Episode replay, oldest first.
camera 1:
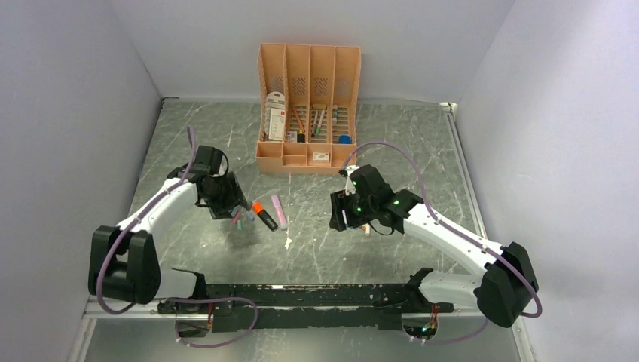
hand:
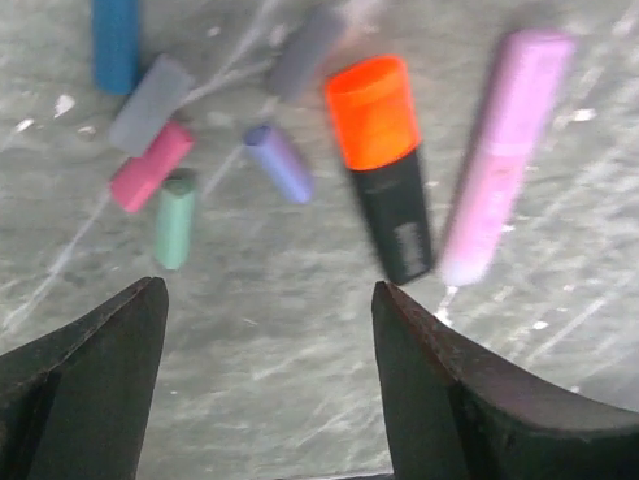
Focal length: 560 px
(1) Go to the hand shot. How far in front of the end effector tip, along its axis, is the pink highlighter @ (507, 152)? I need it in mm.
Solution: Something like 75 millimetres.
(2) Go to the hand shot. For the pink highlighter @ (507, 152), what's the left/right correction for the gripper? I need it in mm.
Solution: That's 87 millimetres right.
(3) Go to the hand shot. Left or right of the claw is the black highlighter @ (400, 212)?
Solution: I'd say right.
